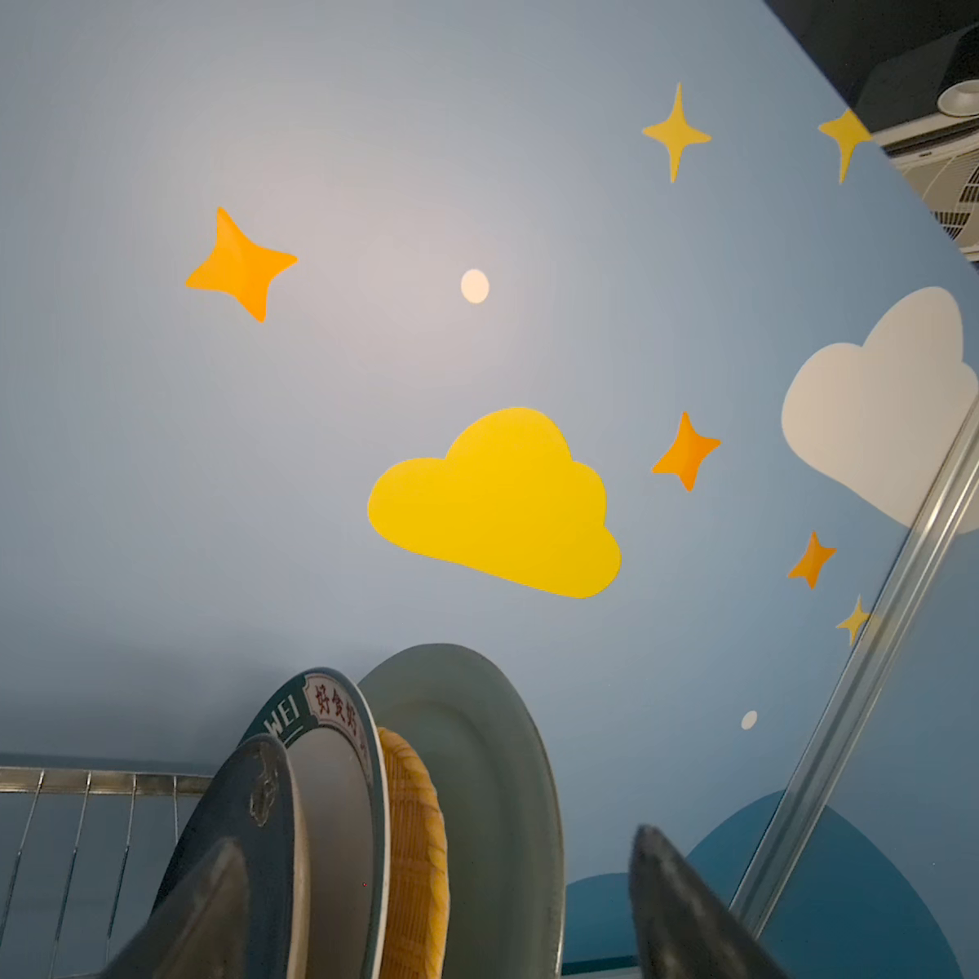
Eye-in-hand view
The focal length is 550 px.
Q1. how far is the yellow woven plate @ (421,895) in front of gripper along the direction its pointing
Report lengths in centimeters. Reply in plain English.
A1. 6.5 cm in the pointing direction.

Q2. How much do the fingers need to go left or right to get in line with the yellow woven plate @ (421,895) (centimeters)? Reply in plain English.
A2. Approximately 0.3 cm to the left.

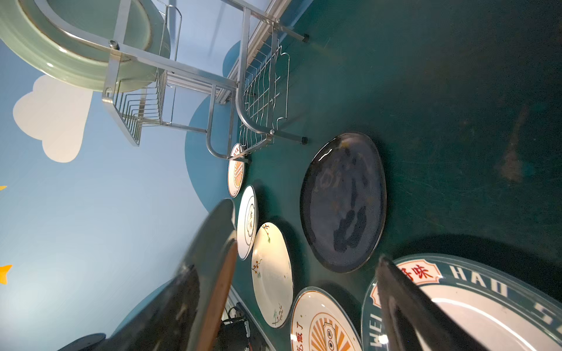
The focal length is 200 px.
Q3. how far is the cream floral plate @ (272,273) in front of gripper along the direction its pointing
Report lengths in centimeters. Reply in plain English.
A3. 23.8 cm in the pointing direction.

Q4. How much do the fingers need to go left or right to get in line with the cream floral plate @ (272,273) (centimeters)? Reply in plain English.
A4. Approximately 2.0 cm to the left.

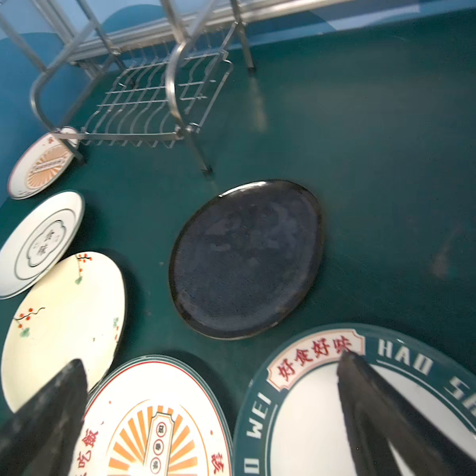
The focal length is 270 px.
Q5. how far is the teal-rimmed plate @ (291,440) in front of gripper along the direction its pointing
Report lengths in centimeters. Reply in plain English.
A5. 5.6 cm in the pointing direction.

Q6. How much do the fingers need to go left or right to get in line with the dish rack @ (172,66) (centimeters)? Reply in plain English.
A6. Approximately 3.5 cm to the left.

